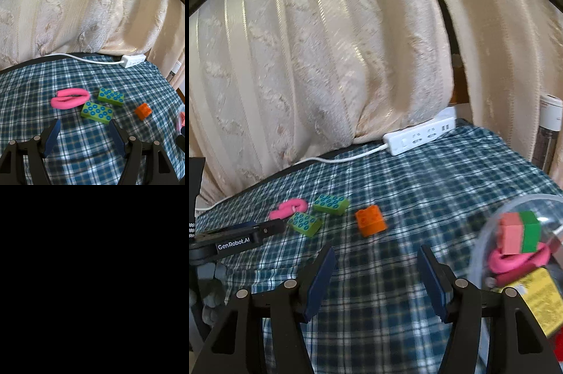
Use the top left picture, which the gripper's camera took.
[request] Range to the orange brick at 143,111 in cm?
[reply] 18 cm
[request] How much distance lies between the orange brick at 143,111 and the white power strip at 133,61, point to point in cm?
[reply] 23 cm
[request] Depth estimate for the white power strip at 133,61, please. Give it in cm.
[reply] 33 cm
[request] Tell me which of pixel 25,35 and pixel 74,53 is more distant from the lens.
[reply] pixel 74,53
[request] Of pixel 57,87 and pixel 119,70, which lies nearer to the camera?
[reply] pixel 57,87
